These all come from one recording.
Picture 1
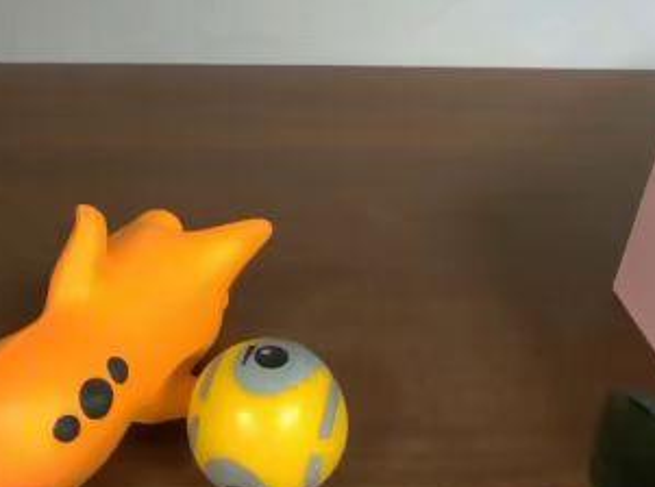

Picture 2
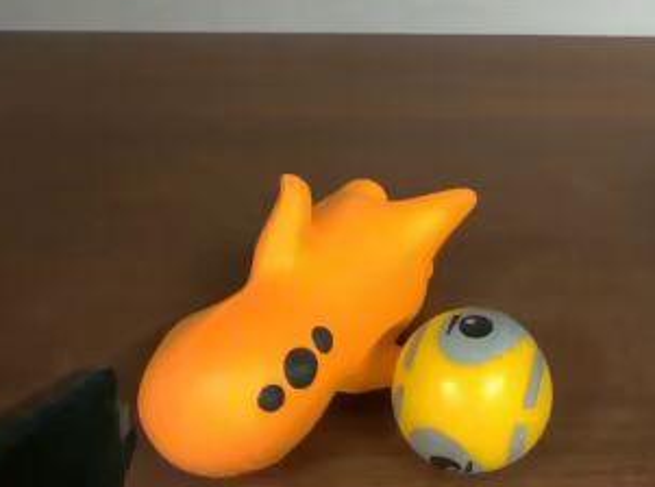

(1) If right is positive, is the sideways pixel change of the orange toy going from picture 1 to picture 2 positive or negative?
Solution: positive
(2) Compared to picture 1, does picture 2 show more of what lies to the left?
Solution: yes
